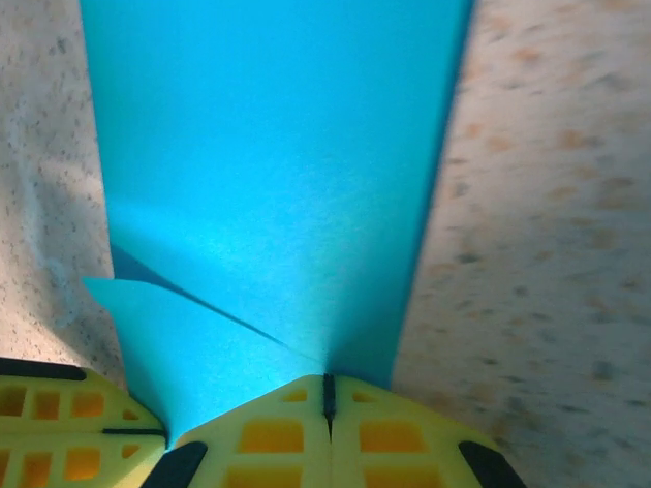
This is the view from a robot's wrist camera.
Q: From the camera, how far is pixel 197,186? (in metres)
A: Approximately 0.102 metres.
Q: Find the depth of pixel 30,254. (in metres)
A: Approximately 0.178 metres.
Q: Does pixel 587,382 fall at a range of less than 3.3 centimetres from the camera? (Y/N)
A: N.
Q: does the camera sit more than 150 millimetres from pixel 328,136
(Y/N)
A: N.
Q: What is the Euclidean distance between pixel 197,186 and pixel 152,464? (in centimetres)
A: Approximately 10.4 centimetres.
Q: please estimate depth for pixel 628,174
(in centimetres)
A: Approximately 5.3 centimetres.
